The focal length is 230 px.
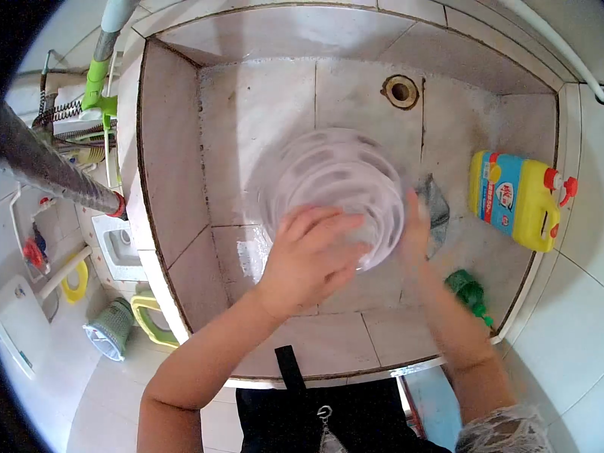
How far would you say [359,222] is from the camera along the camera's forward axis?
9.46 inches

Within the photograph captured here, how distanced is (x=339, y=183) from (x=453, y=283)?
1.306 ft

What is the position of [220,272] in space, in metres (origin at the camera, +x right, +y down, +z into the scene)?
(-0.170, 0.093, 0.454)

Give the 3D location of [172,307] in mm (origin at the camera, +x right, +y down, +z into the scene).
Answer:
(-187, 111, 277)

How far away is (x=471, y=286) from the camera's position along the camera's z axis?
0.45 metres

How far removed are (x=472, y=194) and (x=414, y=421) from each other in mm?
988

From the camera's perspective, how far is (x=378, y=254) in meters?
0.29

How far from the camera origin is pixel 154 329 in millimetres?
1086

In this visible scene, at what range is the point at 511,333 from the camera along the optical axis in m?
0.33

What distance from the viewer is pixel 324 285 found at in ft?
0.75

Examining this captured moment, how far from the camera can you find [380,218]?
0.864ft

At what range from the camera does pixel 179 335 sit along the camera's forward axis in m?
0.29

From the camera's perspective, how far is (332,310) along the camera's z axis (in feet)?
1.64

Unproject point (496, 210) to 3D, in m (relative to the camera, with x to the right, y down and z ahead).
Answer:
(0.354, -0.033, 0.315)
